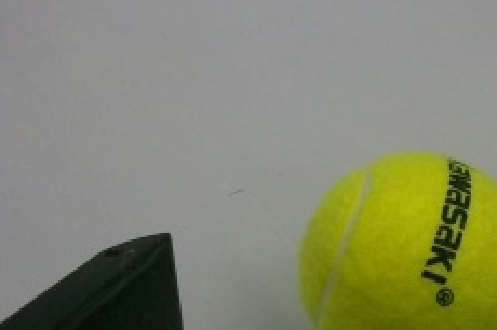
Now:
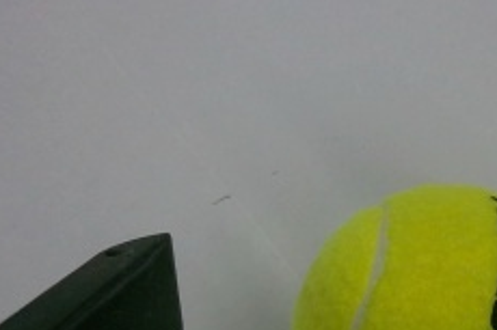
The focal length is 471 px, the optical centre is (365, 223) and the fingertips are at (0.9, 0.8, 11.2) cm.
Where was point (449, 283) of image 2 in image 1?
[414, 194]
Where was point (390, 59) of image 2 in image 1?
[372, 91]
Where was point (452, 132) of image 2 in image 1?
[422, 146]
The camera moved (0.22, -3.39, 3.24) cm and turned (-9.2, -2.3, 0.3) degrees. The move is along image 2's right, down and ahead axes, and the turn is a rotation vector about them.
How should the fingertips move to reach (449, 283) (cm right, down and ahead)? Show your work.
Match in image 1: (414, 194)
Lens distortion: small
With the camera's turn undone = (414, 194) rotated by (9.2, 2.3, -0.3) degrees = (434, 116)
Parallax in y = 116 − 283 = -167 px
Pixels from centre = 116 − 223 = -107 px
Depth = (focal length × move down − pixels from centre × move ahead) ÷ parallax = (471 × (-3.39) − (-107) × 3.24) ÷ (-167) = (-1596.69 − (-346.68)) ÷ (-167) = -1250.01 ÷ (-167) = 7.5 cm
Right of the camera = (x − centre x) × depth ÷ focal length = (449 − 365) × 7.5 ÷ 471 = 1.3 cm
Down from the camera = (y − centre y) × depth ÷ focal length = (283 − 223) × 7.5 ÷ 471 = 1.0 cm
Offset = (right, down, depth) − fingertips = (1.3, 1.0, 7.5) − (0.9, 0.8, 11.2) = (0.4, 0.2, -3.7) cm
Would the fingertips close on that exact spot? maybe
